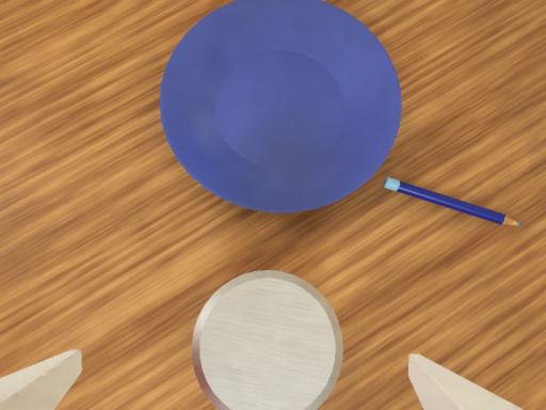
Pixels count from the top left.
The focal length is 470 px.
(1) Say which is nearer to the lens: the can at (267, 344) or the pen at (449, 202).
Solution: can
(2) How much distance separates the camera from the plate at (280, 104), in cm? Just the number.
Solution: 35.9
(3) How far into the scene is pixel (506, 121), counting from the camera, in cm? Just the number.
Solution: 36.3
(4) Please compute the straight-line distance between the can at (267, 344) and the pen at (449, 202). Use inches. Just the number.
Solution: 7.8
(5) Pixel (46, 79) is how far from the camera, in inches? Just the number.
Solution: 14.4
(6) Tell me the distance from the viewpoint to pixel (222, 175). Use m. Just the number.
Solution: 0.331
